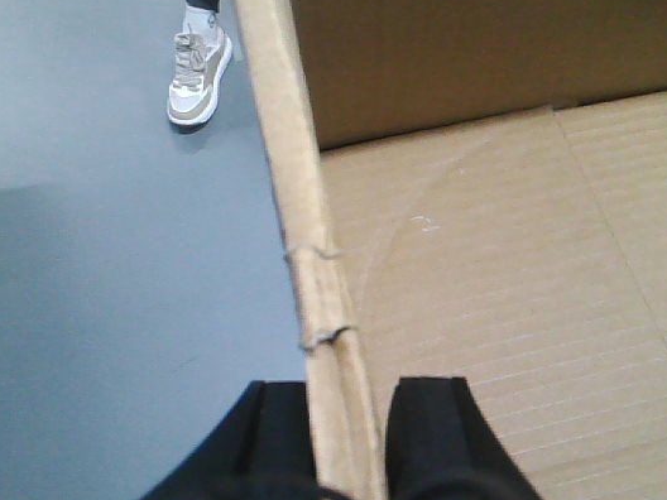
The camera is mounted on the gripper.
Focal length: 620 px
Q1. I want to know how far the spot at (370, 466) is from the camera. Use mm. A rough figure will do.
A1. 94

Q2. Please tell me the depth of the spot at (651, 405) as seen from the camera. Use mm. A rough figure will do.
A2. 280

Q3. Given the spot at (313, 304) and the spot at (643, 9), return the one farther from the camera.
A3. spot at (643, 9)

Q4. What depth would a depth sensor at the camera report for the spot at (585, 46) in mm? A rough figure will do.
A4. 304

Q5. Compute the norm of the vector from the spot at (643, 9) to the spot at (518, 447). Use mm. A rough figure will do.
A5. 208

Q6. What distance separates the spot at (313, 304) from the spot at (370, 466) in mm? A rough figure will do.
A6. 28

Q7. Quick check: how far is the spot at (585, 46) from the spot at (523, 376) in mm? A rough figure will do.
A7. 163

